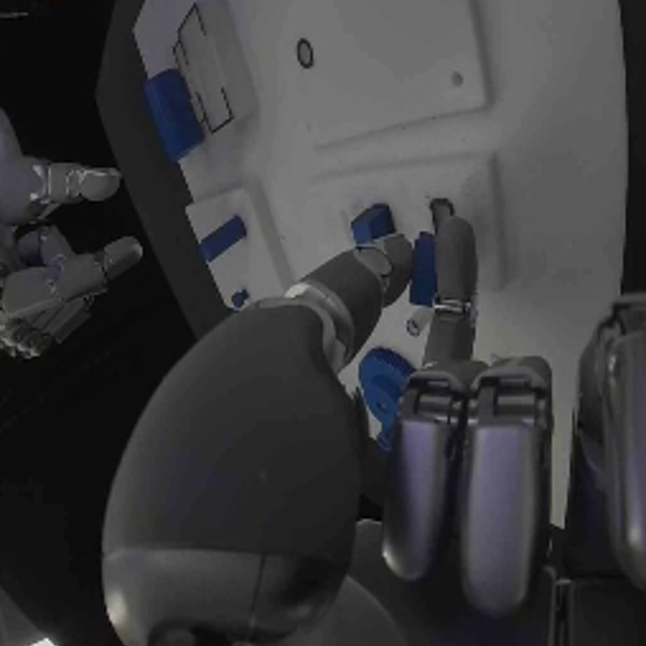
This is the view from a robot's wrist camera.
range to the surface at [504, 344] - 16.4 cm
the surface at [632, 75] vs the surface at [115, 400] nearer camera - the surface at [632, 75]
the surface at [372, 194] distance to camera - 17.2 cm
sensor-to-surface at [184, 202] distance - 40.8 cm
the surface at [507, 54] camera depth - 10.0 cm
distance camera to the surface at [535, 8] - 8.4 cm
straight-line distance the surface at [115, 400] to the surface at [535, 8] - 142.5 cm
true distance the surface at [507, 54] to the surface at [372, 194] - 8.7 cm
